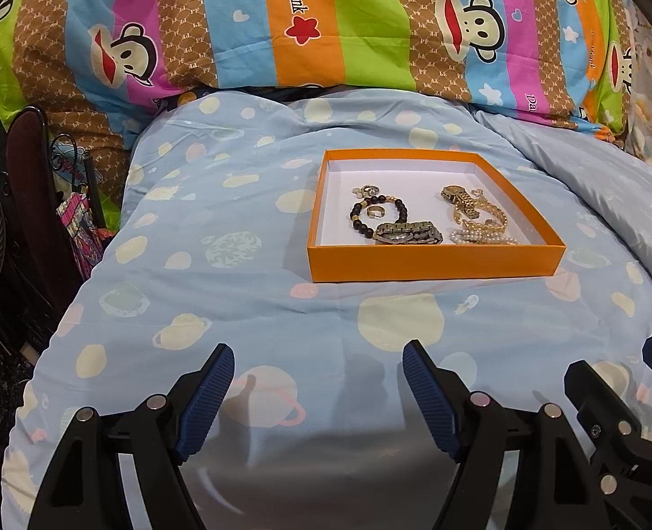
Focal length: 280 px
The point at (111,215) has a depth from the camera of 20 inches.
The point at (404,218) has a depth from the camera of 10 inches.
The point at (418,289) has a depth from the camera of 7 inches.
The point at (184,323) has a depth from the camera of 7 inches.
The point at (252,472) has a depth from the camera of 4 inches.
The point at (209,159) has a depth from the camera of 18 inches.
